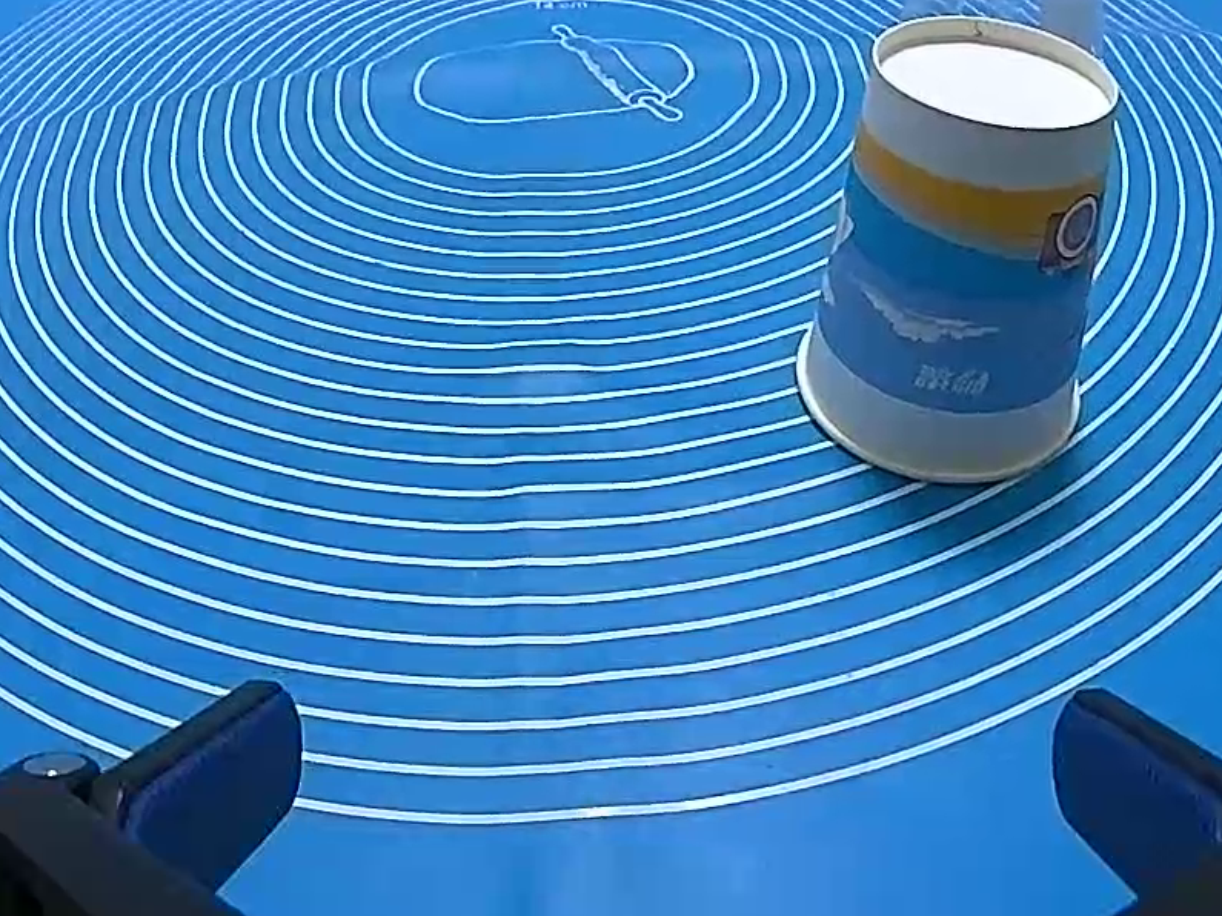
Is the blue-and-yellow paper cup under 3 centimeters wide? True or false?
false
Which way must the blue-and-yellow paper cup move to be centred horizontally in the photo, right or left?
left
